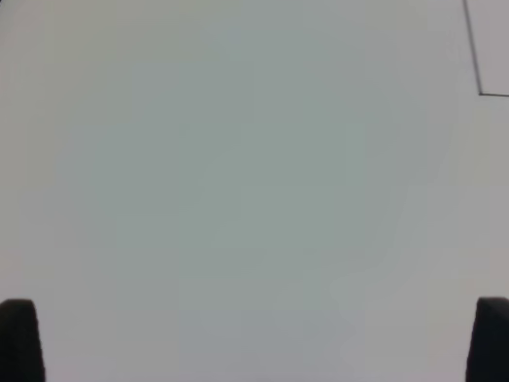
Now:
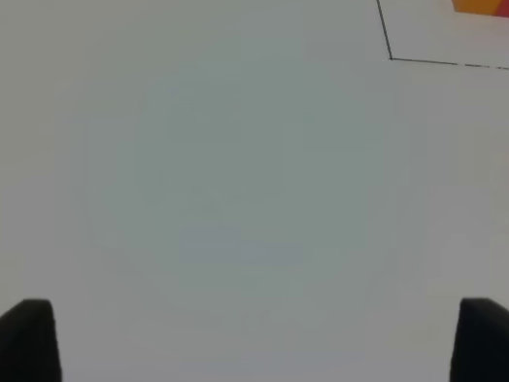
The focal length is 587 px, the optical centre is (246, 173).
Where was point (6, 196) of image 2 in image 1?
[100, 257]
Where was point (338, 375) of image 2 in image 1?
out of view
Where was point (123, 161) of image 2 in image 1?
[203, 220]
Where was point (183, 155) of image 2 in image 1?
[257, 212]
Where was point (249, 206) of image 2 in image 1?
[320, 266]
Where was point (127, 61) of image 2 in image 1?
[205, 116]
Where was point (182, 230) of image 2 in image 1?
[257, 291]
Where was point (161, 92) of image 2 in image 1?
[237, 147]
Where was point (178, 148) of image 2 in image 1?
[252, 205]
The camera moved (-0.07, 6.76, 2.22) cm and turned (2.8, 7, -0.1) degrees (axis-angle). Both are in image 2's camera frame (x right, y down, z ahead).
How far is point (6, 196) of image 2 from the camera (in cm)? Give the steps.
Same point in image 1: (100, 257)
Lens distortion: small
Corrected for the turn = (100, 257) rotated by (-2.8, -7, 0.1) degrees = (19, 290)
Shift in y = 290 - 196 = 94 px
Pixels from centre = 290 - 173 = 117 px
Depth = (focal length × move down - pixels from centre × move ahead) / shift = (587 × 6.76 - 117 × 2.22) / 94 = (3968.12 - 259.74) / 94 = 3708.38 / 94 = 39.5 cm
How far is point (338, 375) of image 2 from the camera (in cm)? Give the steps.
Same point in image 1: out of view, so can't triangulate
Depth by eye ≈ 35.1 cm
